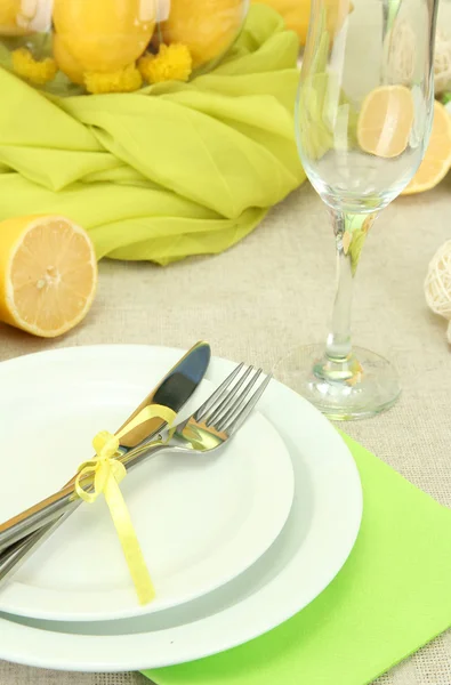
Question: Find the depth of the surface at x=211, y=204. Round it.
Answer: approximately 0.92 metres

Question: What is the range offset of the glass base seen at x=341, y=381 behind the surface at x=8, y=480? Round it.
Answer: approximately 0.13 metres

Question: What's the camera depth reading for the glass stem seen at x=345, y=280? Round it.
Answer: approximately 0.75 metres

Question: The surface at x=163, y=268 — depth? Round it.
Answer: approximately 0.91 metres

